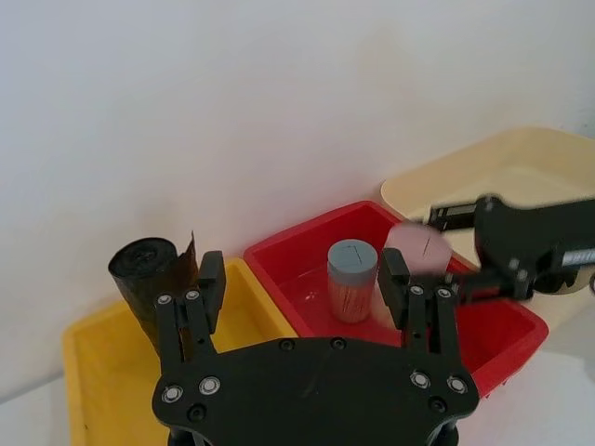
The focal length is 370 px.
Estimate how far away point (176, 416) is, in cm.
9.5
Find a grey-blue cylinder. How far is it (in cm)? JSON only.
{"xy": [351, 278], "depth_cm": 35.6}
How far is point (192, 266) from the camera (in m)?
0.278
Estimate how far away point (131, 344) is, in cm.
37.7
